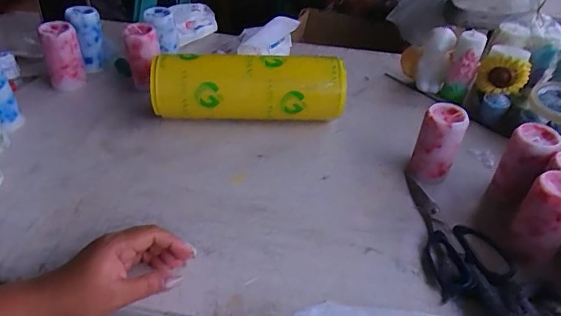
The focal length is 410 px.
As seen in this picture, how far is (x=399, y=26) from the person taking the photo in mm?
1195

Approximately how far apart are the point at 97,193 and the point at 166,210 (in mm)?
90

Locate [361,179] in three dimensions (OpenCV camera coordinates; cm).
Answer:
(10.9, 2.8, 55.1)

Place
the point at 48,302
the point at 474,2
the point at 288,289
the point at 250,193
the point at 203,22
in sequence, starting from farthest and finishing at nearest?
the point at 474,2
the point at 203,22
the point at 250,193
the point at 288,289
the point at 48,302

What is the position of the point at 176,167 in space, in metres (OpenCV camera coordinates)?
(-0.139, 0.013, 0.550)

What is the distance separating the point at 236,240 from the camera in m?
0.457

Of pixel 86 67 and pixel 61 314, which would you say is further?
pixel 86 67

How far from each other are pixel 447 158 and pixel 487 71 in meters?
0.216

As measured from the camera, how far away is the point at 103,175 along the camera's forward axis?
0.525m

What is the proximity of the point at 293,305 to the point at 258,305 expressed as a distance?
35 millimetres

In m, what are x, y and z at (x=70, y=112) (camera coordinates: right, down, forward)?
(-0.320, -0.069, 0.625)

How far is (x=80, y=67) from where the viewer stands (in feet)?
2.155

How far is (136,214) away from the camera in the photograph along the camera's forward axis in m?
0.476

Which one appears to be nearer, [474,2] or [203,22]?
[203,22]

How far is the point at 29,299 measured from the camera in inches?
13.52

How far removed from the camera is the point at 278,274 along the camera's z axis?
0.428m

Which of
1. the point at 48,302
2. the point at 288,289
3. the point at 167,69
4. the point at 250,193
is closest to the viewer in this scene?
the point at 48,302

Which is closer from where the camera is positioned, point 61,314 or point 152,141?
point 61,314

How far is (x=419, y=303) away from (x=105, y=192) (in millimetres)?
378

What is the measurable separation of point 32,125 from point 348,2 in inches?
44.82

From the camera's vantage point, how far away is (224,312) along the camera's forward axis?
39.4 cm

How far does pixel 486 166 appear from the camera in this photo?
0.569 m

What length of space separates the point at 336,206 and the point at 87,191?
0.305 m
